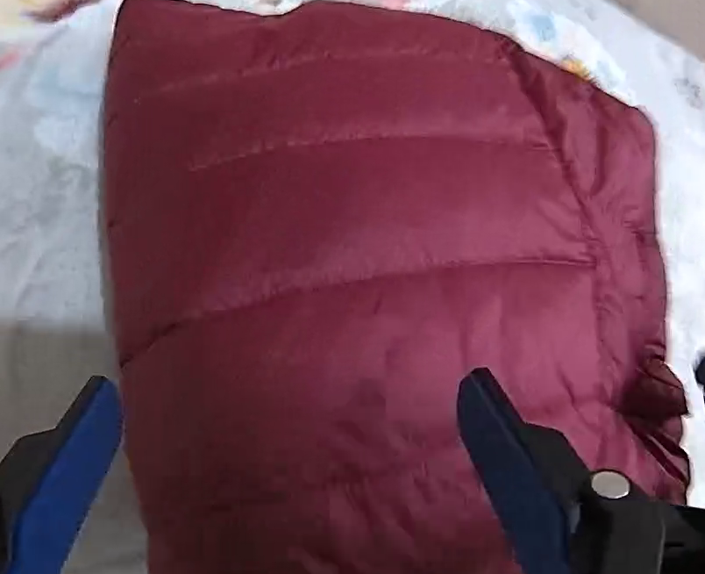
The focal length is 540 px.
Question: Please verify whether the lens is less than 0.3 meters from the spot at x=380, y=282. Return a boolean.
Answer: True

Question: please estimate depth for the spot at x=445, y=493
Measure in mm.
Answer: 157 millimeters.

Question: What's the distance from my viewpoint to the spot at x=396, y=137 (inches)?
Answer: 7.3 inches.

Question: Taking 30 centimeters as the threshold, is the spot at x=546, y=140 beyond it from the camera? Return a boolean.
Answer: False

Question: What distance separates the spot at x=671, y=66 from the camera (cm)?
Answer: 53.2 centimeters.

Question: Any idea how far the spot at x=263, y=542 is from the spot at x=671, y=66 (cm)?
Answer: 65.8 centimeters.

